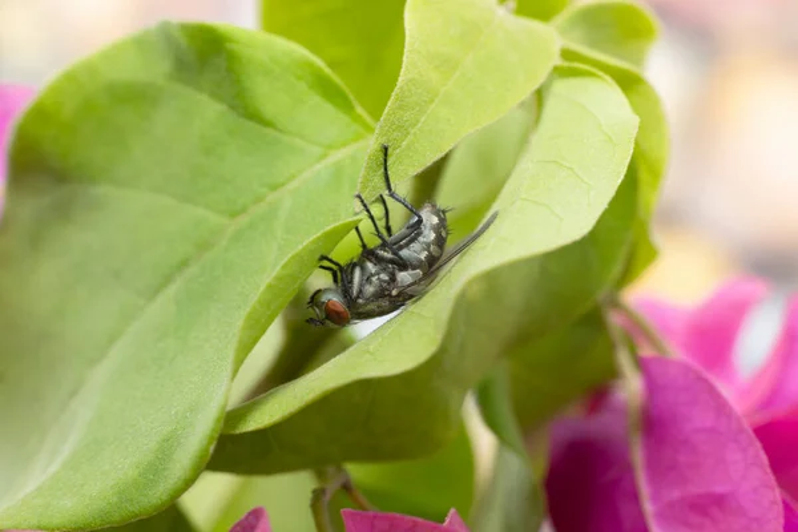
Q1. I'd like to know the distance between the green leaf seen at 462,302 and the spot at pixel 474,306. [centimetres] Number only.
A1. 0.4

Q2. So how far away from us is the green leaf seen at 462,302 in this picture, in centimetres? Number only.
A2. 7.4

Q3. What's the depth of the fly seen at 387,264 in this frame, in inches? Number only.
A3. 3.3

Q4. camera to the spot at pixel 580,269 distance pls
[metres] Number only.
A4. 0.084

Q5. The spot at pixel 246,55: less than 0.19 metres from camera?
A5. yes

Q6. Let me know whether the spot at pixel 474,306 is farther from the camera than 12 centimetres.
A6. no

